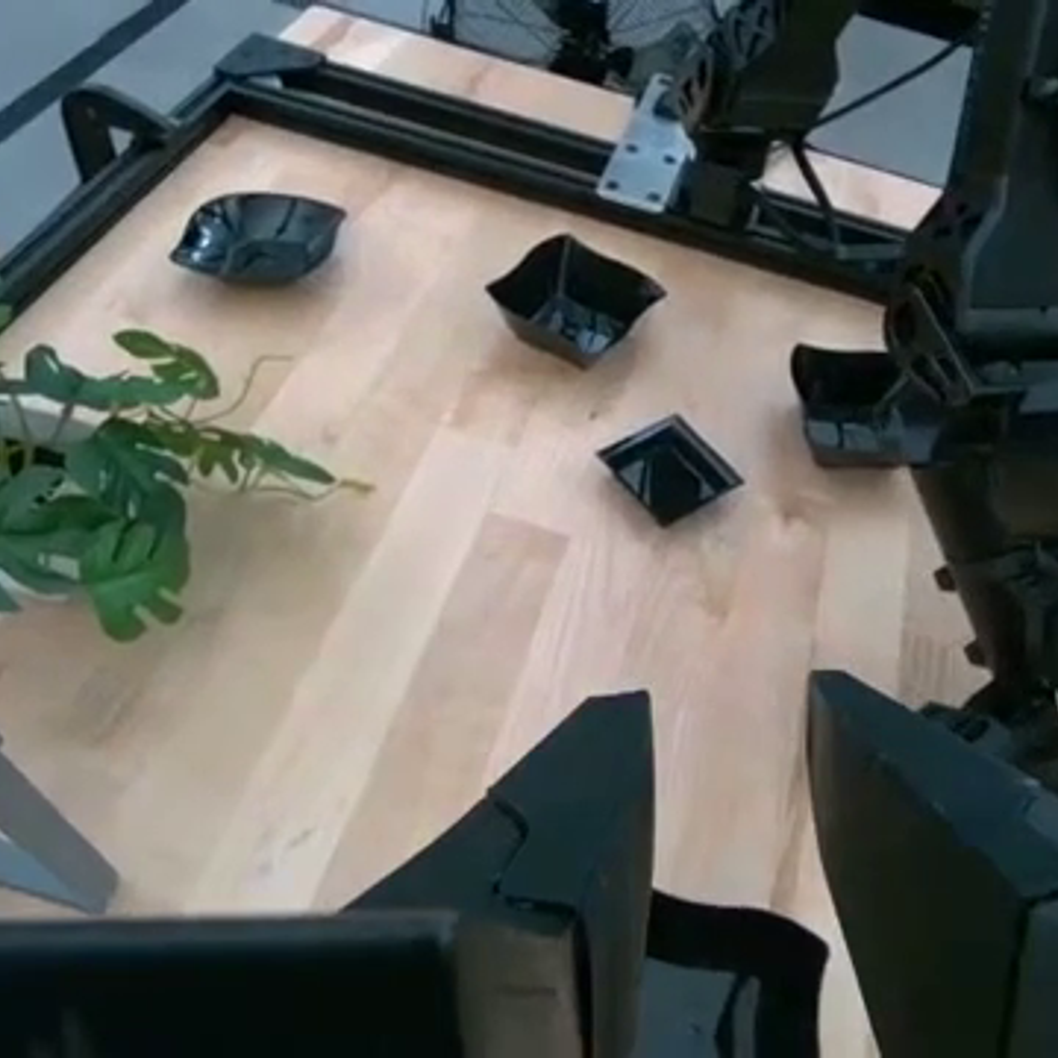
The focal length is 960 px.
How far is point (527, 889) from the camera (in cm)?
6.1
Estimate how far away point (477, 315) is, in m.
0.617
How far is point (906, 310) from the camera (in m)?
0.416
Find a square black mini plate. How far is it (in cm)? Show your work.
Position in the image: (665, 465)
Edges: (642, 430), (700, 508)
Size in pixels = √((700 − 642)² + (508 − 430)²) = 97 px
Real size ≈ 5.8 cm
Depth = focal length × real size / size in pixels = 960 × 5.8 / 97 = 57.4 cm
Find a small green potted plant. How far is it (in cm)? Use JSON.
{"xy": [51, 456], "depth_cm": 39.0}
